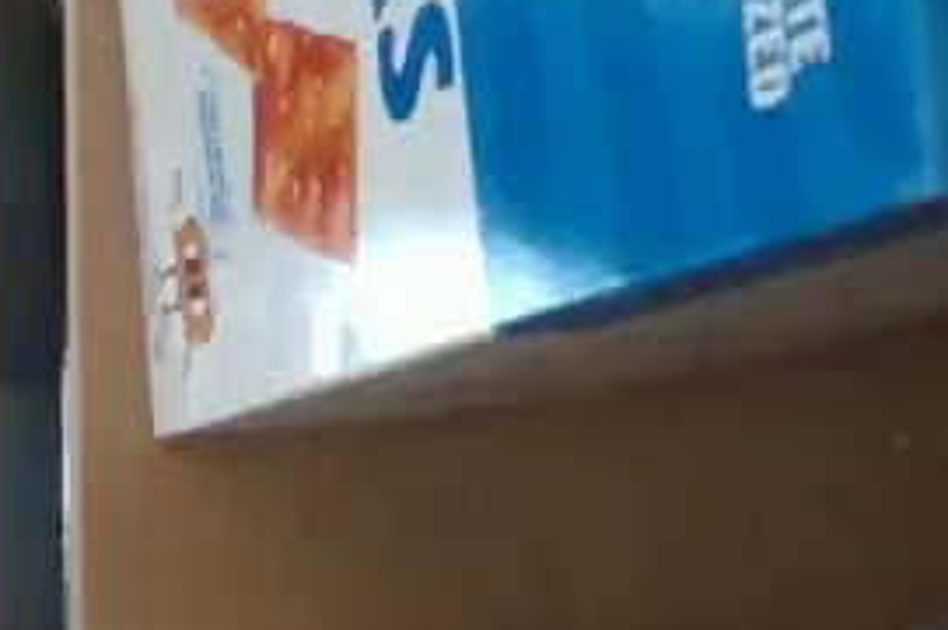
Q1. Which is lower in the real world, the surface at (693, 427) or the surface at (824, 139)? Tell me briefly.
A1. The surface at (693, 427) is lower.

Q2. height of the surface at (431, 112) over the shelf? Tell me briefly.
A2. It's 125 millimetres up.

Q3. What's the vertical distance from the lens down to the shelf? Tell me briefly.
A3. The camera is at 329 millimetres.

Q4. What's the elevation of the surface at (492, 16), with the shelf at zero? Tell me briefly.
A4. Its height is 142 millimetres.

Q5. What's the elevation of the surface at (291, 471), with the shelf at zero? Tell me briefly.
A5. Its height is 0 millimetres.

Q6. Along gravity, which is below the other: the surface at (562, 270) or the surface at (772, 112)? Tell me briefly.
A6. It's the surface at (562, 270).

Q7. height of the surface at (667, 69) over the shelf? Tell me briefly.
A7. It's 176 millimetres up.

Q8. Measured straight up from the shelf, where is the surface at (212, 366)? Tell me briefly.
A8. Its height is 34 millimetres.

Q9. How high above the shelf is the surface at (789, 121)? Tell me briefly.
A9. It's 195 millimetres up.

